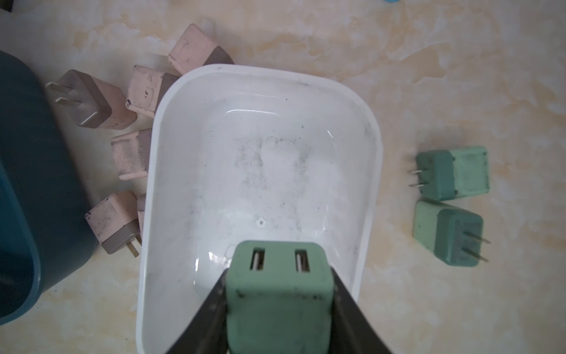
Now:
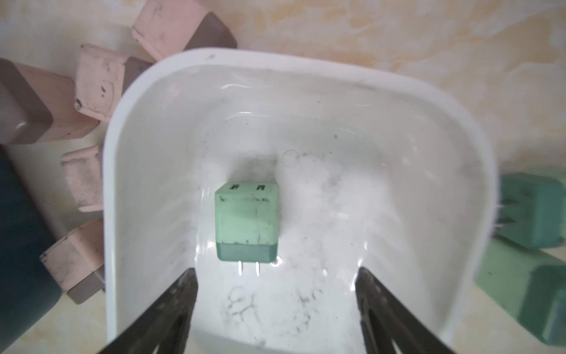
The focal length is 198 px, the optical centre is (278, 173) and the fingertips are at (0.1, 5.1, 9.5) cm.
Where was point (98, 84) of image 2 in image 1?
[143, 89]
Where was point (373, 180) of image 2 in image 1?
[330, 158]
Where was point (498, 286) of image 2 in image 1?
[423, 233]
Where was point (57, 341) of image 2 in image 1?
[81, 301]
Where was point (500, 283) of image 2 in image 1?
[424, 230]
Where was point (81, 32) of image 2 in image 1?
[130, 58]
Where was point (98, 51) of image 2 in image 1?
[145, 69]
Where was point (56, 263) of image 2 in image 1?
[97, 219]
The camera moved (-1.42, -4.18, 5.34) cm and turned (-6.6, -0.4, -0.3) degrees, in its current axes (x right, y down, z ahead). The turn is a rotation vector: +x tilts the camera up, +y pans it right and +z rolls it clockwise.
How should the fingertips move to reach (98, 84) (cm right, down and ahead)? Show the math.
Same point in image 1: (143, 89)
Lens distortion: small
Without the rotation = (143, 89) rotated by (6.6, 0.4, 0.3) degrees = (138, 60)
Disparity in x = 138 - 98 = 40 px
Pixels from centre = 138 - 278 = -140 px
Depth = (focal length × move right - pixels from centre × move ahead) / disparity = (198 × (-1.42) - (-140) × 5.34) / 40 = (-281.16 - (-747.6)) / 40 = 466.44 / 40 = 11.7 cm
Right of the camera ≈ -10.6 cm
Down from the camera ≈ -4.9 cm
Offset = (right, down, depth) - fingertips = (-10.6, -4.9, 11.7) - (0.1, 5.1, 9.5) = (-10.7, -10.0, 2.2) cm
Would closing now pinch that exact spot? no
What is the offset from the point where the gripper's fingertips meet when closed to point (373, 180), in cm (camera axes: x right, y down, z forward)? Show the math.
Same point in image 1: (330, 158)
Lens distortion: small
Without the rotation = (330, 158) rotated by (6.6, 0.4, 0.3) degrees = (332, 135)
Disparity in y = 135 - 180 = -45 px
Pixels from centre = 135 - 173 = -38 px
Depth = (focal length × move down - pixels from centre × move ahead) / disparity = (198 × (-4.18) - (-38) × 5.34) / (-45) = (-827.64 - (-202.92)) / (-45) = -624.72 / (-45) = 13.9 cm
Right of the camera = (x - centre x) × depth / focal length = (373 - 278) × 13.9 / 198 = 6.7 cm
Down from the camera = (y - centre y) × depth / focal length = (180 - 173) × 13.9 / 198 = 0.5 cm
Offset = (right, down, depth) - fingertips = (6.7, 0.5, 13.9) - (0.1, 5.1, 9.5) = (6.6, -4.6, 4.4) cm
Would closing now pinch that exact spot? no
